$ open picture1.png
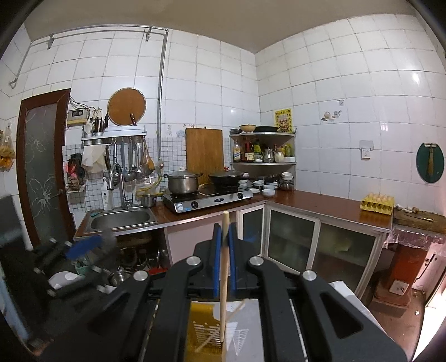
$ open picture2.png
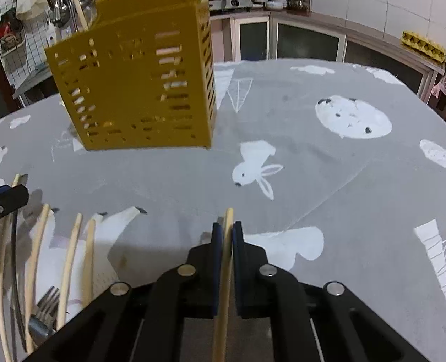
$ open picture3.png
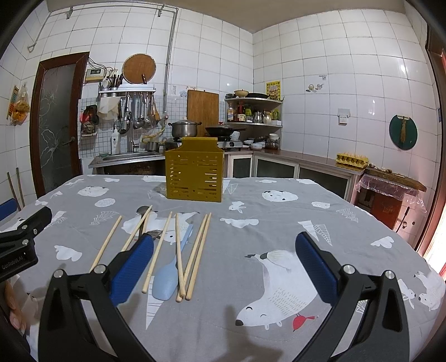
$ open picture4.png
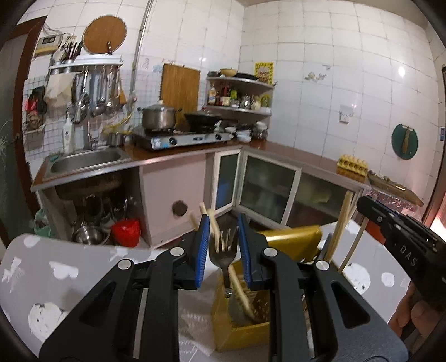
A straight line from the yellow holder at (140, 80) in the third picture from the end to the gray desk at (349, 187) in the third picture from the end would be 0.20m long.
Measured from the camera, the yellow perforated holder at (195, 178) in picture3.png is 0.44m away.
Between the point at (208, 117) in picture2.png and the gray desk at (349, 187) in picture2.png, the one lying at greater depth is the point at (208, 117) in picture2.png.
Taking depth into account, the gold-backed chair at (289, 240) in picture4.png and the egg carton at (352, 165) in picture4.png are 1.39m apart.
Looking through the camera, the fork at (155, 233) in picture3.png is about 0.29m away.
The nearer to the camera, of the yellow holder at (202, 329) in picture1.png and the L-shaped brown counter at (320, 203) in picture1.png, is the yellow holder.
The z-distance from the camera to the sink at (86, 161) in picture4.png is 0.74m.
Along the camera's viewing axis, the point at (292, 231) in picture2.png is 0.14m out.
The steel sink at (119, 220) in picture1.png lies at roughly 1.03m from the camera.
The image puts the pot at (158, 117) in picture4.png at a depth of 1.02m.
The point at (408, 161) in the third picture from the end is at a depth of 0.17m.
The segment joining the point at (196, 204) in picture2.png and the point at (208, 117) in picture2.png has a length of 0.08m.
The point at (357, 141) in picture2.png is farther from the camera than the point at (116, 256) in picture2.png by 0.06m.
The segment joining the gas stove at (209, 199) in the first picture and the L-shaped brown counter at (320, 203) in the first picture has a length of 0.94m.
